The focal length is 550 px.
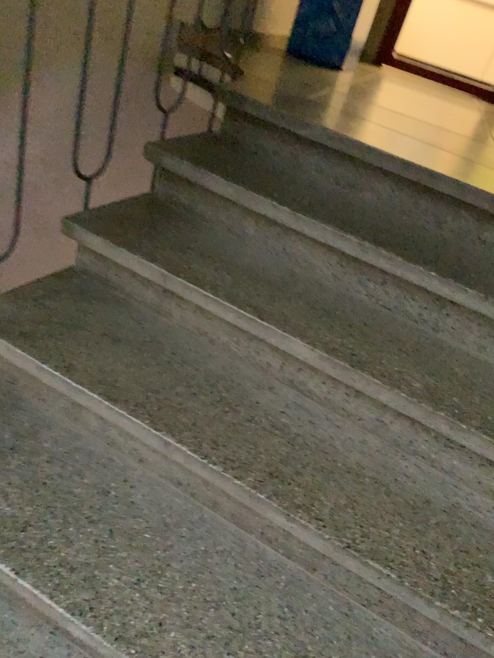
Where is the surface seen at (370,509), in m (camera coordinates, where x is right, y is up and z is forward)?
(0.25, -0.37, 1.08)

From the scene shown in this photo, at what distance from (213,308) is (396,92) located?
2.27m

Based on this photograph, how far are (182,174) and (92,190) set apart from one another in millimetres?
894

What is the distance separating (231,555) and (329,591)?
204mm

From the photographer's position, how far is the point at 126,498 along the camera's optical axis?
114cm

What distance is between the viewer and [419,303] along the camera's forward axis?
1.44 m

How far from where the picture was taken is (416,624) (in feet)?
3.41

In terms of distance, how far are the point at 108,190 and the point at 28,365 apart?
1.35 meters

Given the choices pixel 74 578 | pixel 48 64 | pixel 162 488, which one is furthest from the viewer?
pixel 48 64

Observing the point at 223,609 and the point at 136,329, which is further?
the point at 136,329

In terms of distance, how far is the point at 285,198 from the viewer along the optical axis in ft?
5.16

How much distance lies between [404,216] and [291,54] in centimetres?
210

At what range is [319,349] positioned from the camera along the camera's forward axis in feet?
4.02

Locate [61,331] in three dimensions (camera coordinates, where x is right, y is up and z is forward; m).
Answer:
(-0.43, -0.02, 1.29)

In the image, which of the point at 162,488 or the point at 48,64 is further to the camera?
the point at 48,64

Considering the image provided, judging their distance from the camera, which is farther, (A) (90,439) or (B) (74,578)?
(A) (90,439)

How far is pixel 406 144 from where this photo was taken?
1803 millimetres

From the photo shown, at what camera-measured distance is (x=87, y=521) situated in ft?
3.53

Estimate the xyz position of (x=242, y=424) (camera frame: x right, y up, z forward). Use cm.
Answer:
(-1, -22, 119)

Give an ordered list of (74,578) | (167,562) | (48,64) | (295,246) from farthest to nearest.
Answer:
(48,64) > (295,246) > (167,562) > (74,578)

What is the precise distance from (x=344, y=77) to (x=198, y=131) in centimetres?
112

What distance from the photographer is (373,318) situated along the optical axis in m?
1.40

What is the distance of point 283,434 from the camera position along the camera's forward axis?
1194 millimetres
